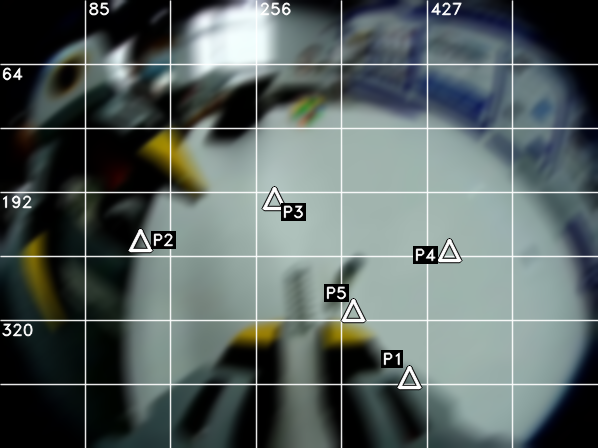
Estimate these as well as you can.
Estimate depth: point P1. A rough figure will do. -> ~45 mm
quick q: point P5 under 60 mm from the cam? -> no
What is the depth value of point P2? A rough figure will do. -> ~179 mm
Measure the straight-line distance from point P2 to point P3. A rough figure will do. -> ~178 mm
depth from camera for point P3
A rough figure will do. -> ~229 mm
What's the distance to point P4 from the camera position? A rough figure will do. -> ~182 mm
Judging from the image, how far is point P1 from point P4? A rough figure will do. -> ~194 mm
